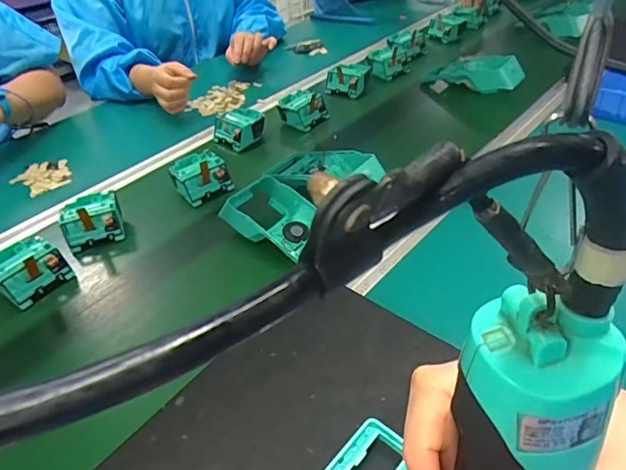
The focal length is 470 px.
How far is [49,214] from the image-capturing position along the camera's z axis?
670 mm

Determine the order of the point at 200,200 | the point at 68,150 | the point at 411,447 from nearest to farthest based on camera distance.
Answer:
the point at 411,447 < the point at 200,200 < the point at 68,150

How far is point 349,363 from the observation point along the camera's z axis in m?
0.436

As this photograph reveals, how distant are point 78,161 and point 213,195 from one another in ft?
1.376

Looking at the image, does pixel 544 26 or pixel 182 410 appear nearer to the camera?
pixel 182 410

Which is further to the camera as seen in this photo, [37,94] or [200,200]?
[37,94]

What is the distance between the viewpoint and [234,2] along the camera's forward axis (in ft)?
3.817

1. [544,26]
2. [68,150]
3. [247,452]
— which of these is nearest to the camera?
[247,452]

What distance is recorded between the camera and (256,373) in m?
0.437

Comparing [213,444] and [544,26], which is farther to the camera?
[544,26]

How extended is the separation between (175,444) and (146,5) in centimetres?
99.9

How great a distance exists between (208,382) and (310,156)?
1.347ft

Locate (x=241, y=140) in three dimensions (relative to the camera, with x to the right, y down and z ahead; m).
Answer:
(-0.121, -0.160, 0.803)

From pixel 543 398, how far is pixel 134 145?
0.976 meters

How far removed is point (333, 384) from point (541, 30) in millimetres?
1151

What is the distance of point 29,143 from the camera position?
3.181ft

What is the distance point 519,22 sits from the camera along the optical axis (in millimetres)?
1230

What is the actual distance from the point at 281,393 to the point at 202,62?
97.7cm

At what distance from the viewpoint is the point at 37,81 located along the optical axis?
0.861m

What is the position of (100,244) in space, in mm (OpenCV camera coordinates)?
(-289, 13, 647)

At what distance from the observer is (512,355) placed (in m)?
0.122

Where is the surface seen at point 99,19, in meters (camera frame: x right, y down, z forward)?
(-0.462, -0.465, 1.030)

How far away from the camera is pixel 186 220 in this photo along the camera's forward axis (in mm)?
679
